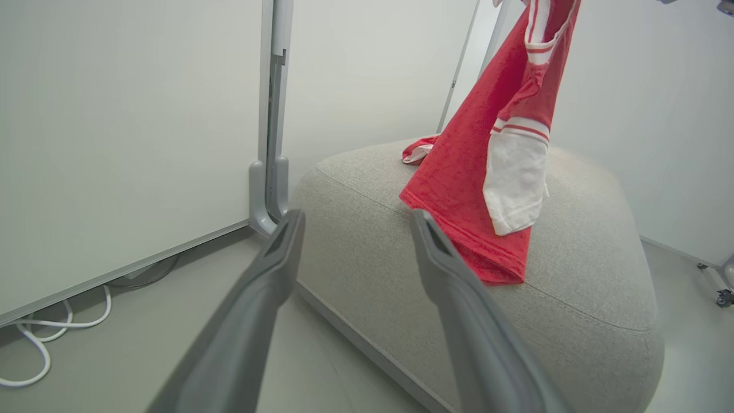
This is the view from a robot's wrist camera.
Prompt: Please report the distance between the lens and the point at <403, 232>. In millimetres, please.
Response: 379 mm.

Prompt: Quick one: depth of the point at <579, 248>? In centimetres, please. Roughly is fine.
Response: 35 cm.

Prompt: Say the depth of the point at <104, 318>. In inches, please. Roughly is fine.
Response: 20 in.

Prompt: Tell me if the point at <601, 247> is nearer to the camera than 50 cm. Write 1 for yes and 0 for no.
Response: 1

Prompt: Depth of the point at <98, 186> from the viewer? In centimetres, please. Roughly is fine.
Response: 45 cm.

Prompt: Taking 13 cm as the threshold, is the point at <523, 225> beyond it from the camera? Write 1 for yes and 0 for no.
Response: 1

